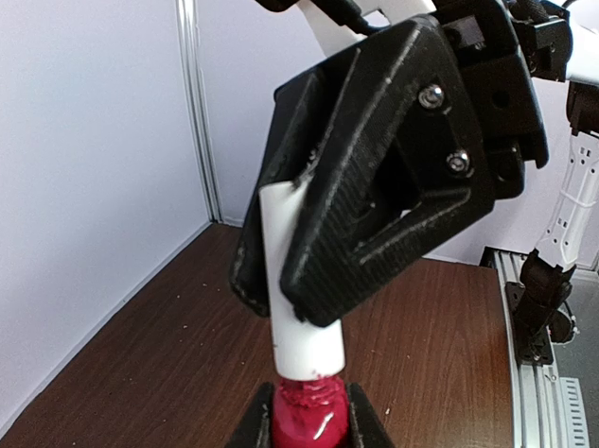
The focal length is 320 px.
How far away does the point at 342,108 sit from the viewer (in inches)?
2.84

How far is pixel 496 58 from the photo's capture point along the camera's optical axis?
0.247ft

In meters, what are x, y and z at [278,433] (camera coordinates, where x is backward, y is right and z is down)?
(-0.065, -0.005, 0.050)

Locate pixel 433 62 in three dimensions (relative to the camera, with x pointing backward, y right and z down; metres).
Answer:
(-0.072, 0.035, -0.043)

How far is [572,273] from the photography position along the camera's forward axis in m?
0.36

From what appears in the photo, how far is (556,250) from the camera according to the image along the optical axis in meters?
0.35

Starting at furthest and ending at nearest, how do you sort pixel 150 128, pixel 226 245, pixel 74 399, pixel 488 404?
pixel 226 245 > pixel 150 128 > pixel 74 399 > pixel 488 404

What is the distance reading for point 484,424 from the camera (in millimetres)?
317

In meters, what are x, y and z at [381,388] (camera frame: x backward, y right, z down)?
(-0.395, 0.115, 0.231)

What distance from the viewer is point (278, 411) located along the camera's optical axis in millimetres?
68

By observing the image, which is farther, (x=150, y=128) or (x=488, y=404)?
(x=150, y=128)

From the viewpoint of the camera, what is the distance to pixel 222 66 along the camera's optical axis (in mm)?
669

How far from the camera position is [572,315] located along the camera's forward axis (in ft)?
1.43

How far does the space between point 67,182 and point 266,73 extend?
459 millimetres

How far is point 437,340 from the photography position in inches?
17.96

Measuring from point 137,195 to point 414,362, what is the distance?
0.61m

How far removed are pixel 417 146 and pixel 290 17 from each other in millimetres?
627

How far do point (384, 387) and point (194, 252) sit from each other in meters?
0.51

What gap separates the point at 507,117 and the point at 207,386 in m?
0.47

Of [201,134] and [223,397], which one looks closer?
[223,397]

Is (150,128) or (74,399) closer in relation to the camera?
(74,399)

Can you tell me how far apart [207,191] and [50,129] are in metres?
0.46

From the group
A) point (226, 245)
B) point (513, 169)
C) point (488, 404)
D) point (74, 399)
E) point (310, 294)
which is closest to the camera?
point (310, 294)
